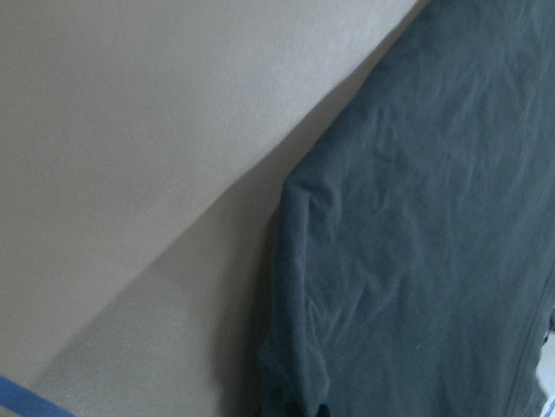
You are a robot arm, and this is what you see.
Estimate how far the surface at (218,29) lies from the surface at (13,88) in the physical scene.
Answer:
About 8.9 centimeters.
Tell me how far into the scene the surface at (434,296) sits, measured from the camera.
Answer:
The camera is 30.7 centimeters from the surface at (434,296).
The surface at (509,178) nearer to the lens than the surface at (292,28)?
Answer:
no
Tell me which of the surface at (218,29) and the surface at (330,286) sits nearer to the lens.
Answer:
Should be the surface at (218,29).
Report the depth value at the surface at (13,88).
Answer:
It's 14.9 centimeters away.
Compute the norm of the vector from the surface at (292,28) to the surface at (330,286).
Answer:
Around 14.4 centimeters, point to point.
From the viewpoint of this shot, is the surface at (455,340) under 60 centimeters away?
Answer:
yes
